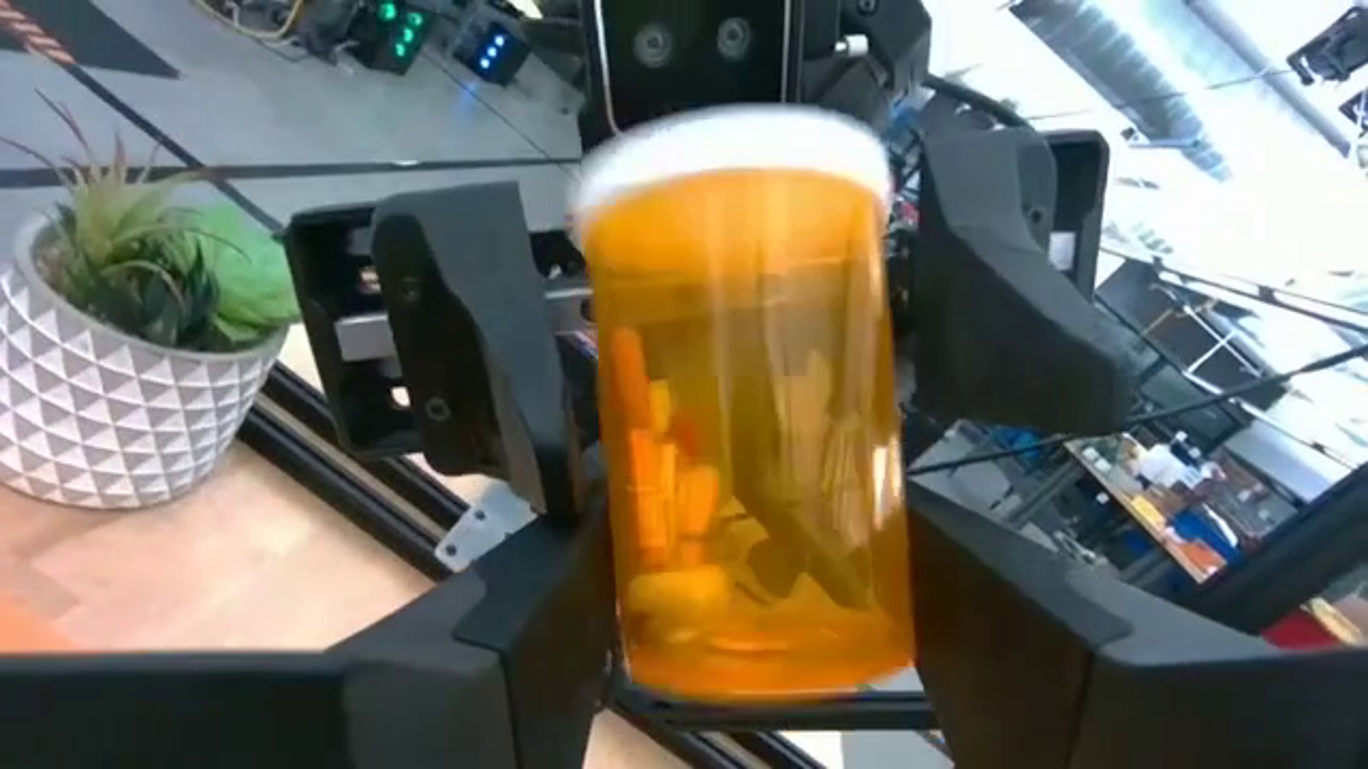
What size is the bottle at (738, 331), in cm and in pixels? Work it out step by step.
Actual span ~ 7.3 cm
Opposite edges: (726, 110), (759, 698)
Span in pixels = sqrt((759 - 726)**2 + (698 - 110)**2) = 589 px
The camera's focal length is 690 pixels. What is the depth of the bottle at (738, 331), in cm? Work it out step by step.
Depth = focal length * actual span / span in pixels = 690 * 7.3 / 589 = 8.6 cm
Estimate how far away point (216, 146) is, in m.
2.371
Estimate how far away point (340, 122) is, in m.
3.197
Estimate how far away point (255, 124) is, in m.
2.670
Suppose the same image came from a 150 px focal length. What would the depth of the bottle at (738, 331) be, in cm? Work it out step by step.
Depth = focal length * actual span / span in pixels = 150 * 7.3 / 589 = 1.9 cm
